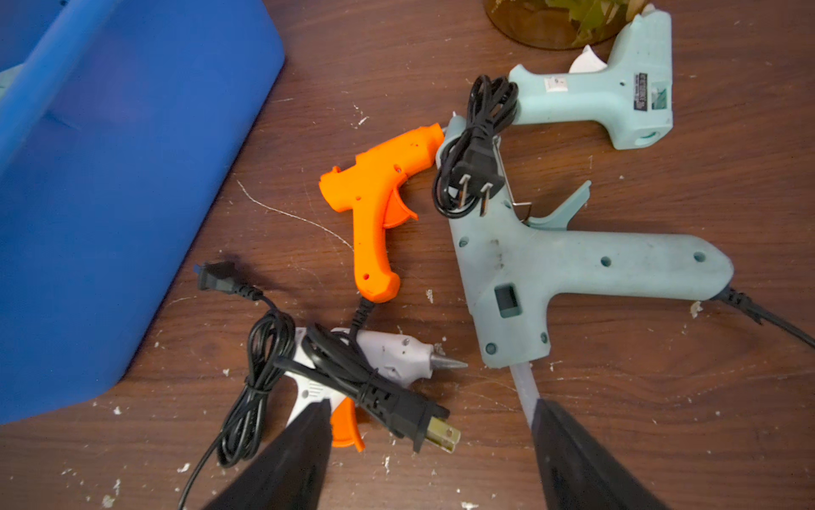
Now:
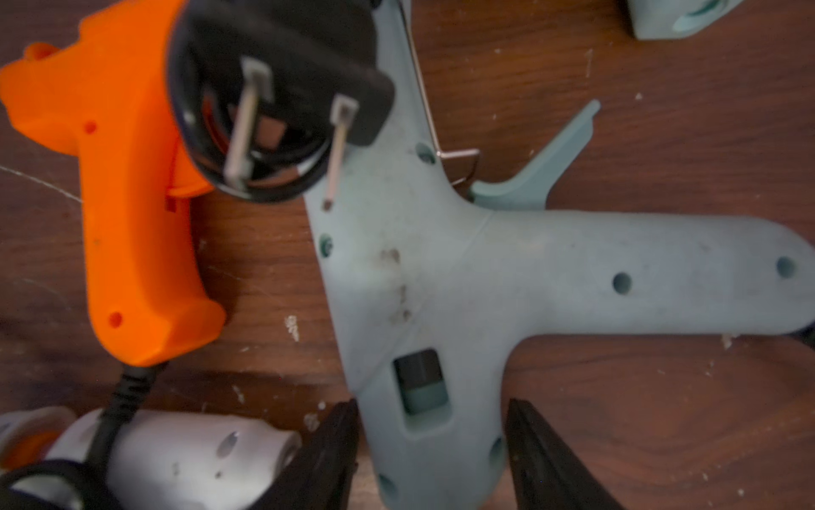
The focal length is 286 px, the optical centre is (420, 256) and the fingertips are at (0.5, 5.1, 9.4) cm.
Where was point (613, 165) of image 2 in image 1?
[608, 212]
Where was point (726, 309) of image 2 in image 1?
[666, 276]
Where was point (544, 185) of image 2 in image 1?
[565, 219]
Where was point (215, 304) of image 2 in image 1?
[398, 278]
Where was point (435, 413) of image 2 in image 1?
[514, 310]
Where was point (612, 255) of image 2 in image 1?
[600, 248]
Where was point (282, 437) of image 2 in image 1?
[429, 344]
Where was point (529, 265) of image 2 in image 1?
[555, 250]
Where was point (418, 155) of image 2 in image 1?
[504, 204]
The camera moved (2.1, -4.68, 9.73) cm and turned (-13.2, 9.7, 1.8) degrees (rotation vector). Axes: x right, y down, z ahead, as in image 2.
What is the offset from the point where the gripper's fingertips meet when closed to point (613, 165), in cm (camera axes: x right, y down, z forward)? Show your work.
In image 1: (608, 212)
Lens distortion: small
Corrected for the turn = (608, 212) rotated by (13.2, -9.7, -1.8) degrees = (552, 143)
Shift in x = 552 − 613 = -61 px
Pixels from centre = 552 − 420 = 132 px
Depth = (focal length × move right − pixels from centre × move ahead) / shift = (286 × 2.1 − 132 × 9.73) / (-61) = (600.6 − 1284.36) / (-61) = -683.76 / (-61) = 11.2 cm
Right of the camera ≈ 7.5 cm
Down from the camera ≈ -3.3 cm
From the fingertips = (right, down, depth) − fingertips = (7.5, -3.3, 11.2) − (0.5, 5.1, 9.4) = (7.0, -8.4, 1.8) cm
Between the fingers? no
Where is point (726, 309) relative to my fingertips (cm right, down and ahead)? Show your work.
In image 1: (666, 276)
Lens distortion: small
Corrected for the turn = (666, 276) rotated by (13.2, -9.7, -1.8) degrees = (594, 205)
Shift in x = 594 − 726 = -132 px
Pixels from centre = 594 − 420 = 174 px
Depth = (focal length × move right − pixels from centre × move ahead) / shift = (286 × 2.1 − 174 × 9.73) / (-132) = (600.6 − 1693.02) / (-132) = -1092.42 / (-132) = 8.3 cm
Right of the camera = (x − centre x) × depth / focal length = (726 − 420) × 8.3 / 286 = 8.9 cm
Down from the camera = (y − centre y) × depth / focal length = (309 − 256) × 8.3 / 286 = 1.5 cm
From the fingertips = (right, down, depth) − fingertips = (8.9, 1.5, 8.3) − (0.5, 5.1, 9.4) = (8.4, -3.6, -1.1) cm
Between the fingers? no
